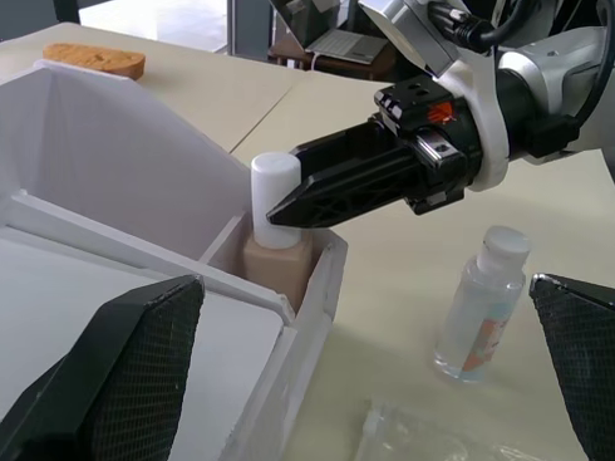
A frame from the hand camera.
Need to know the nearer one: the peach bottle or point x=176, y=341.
Point x=176, y=341.
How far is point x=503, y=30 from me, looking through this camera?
7.0 inches.
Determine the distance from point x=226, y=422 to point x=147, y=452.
2.4 inches.
